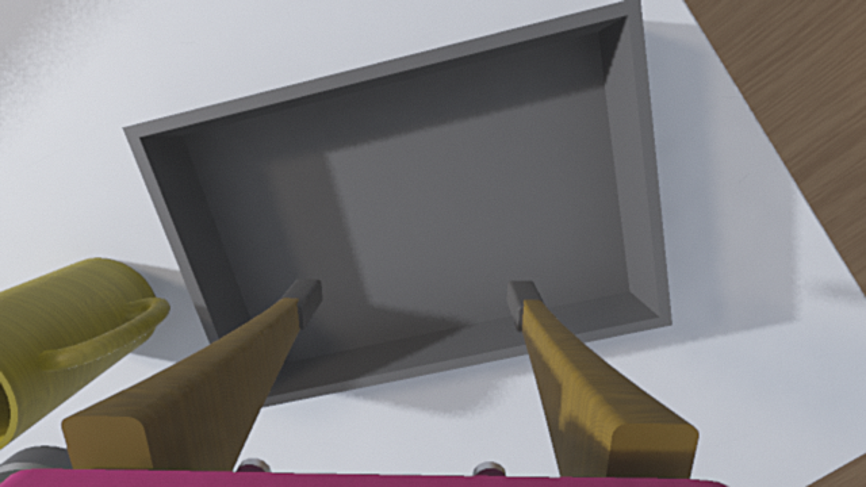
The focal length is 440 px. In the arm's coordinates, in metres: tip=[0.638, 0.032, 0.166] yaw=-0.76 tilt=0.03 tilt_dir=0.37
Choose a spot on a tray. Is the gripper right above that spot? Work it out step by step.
Tray: at (425, 200)
Spot straight below the gripper: (423, 222)
Offset right in the picture ≈ 0.002 m
Offset up in the picture ≈ 0.014 m
Picture right, in the arm's axes = (cos(yaw), sin(yaw)) = (cos(-0.76), sin(-0.76)) = (0.725, -0.689)
Picture up, in the arm's axes = (-sin(yaw), cos(yaw)) = (0.689, 0.725)
Move = offset right × picture right + offset up × picture up = 0.002 × (0.725, -0.689) + 0.014 × (0.689, 0.725) = (0.011, 0.009) m
Target = tip + move = (0.638, 0.032) + (0.011, 0.009) = (0.649, 0.041) m
Length of the move = √(0.011² + 0.009²) = 0.014 m
Lined up (within 0.02 m)? 0.014 < 0.02, so yes
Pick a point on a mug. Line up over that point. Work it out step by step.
Mug: at (65, 322)
Spot straight below the gripper: (423, 222)
Offset right in the picture ≈ -0.181 m
Offset up in the picture ≈ -0.039 m
Picture right, in the arm's axes = (cos(yaw), sin(yaw)) = (cos(-0.76), sin(-0.76)) = (0.725, -0.689)
Picture up, in the arm's axes = (-sin(yaw), cos(yaw)) = (0.689, 0.725)
Move = offset right × picture right + offset up × picture up = -0.181 × (0.725, -0.689) + (-0.039) × (0.689, 0.725) = (-0.158, 0.096) m
Target = tip + move = (0.638, 0.032) + (-0.158, 0.096) = (0.480, 0.128) m
Length of the move = √((-0.158)² + 0.096²) = 0.185 m
Lined up to begin with (within 0.02 m)? 0.185 ≥ 0.02, so no
